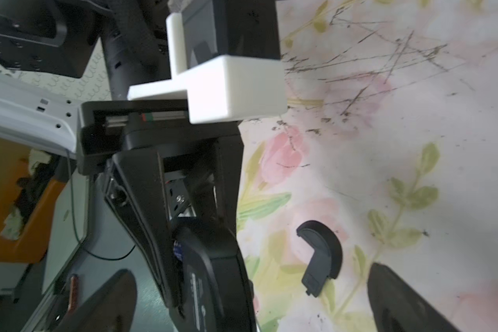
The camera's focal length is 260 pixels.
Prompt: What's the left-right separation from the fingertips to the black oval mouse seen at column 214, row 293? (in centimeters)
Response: 1.4 cm left, roughly.

